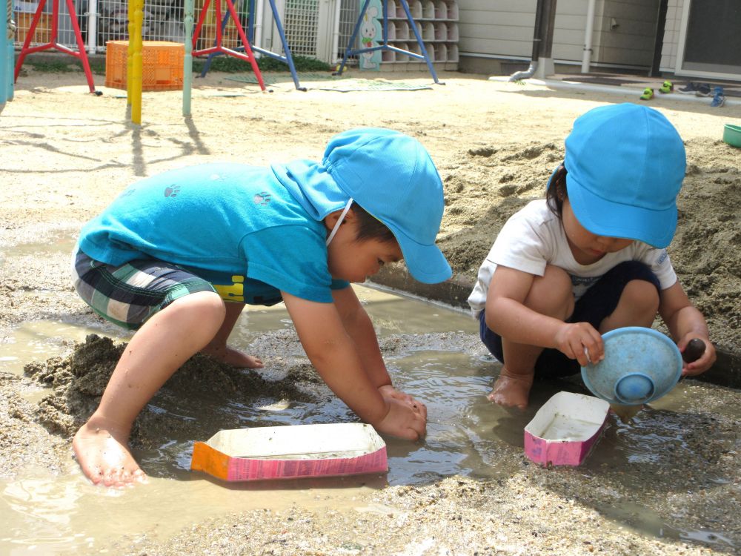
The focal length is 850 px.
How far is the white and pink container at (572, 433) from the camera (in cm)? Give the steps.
Endpoints: (524, 428), (603, 428)
Real size ≈ 20.0 cm
Size in the image = 603 - 524 = 79 px
Depth = focal length * real size / size in the image = 850 * 20.0 / 79 = 215.2 cm
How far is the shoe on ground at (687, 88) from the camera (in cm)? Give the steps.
Endpoints: (677, 87), (697, 89)
Real size ≈ 23.9 cm
Size in the image = sqrt((697 - 677)^2 + (89 - 87)^2) = 20 px
Depth = focal length * real size / size in the image = 850 * 23.9 / 20 = 1015.8 cm
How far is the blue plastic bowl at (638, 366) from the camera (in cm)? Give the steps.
Endpoints: (581, 367), (682, 367)
Real size ≈ 24.3 cm
Size in the image = 682 - 581 = 101 px
Depth = focal length * real size / size in the image = 850 * 24.3 / 101 = 204.5 cm
